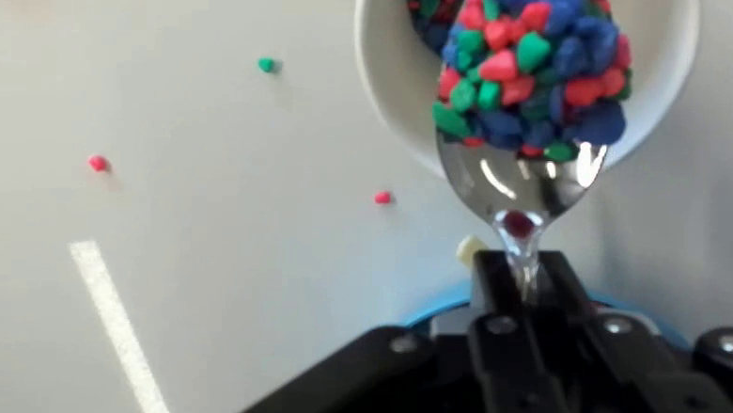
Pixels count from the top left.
How far does the metal spoon at (514, 177) lie from the point of view of this shot in inches? Leave out the unit.
=> 6.2
If I drew a straight line from the metal spoon at (514, 177) to pixel (103, 138), how long would it be in inches? Leave out the unit.
=> 8.8
From the camera's point of view, is the white coffee cup at (668, 36) more than 10 inches away? Return a boolean.
=> False
For pixel (267, 67) and pixel (376, 334), which is farther from the camera?
=> pixel (267, 67)
i need the depth for pixel (119, 307)
Answer in inches. Leave out the unit.
=> 13.9
Is it pixel (256, 125) or pixel (526, 34) that's closer to the camera?
=> pixel (526, 34)
Distance from pixel (267, 67) to the white coffee cup at (668, 36) in inches? Leave out the unit.
=> 6.7
How far from the camera would you say pixel (129, 184) is in inches? Leave out the unit.
=> 12.8
